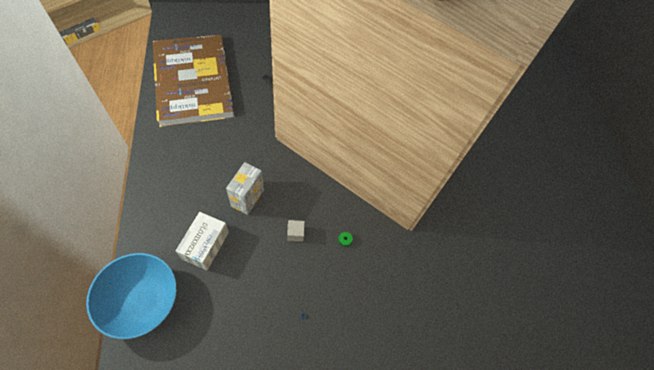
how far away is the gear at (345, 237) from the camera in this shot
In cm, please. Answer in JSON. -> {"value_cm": 86.8}
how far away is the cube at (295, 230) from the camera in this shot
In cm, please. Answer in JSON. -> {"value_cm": 84.2}
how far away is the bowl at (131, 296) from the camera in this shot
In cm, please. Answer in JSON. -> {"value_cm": 78.5}
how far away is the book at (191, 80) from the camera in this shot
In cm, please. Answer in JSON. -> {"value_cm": 100.3}
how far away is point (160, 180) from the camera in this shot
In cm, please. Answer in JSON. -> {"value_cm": 90.2}
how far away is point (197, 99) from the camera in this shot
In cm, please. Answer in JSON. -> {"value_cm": 97.8}
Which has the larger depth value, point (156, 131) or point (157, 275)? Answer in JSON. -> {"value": "point (156, 131)"}
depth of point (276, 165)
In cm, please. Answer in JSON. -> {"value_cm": 94.3}
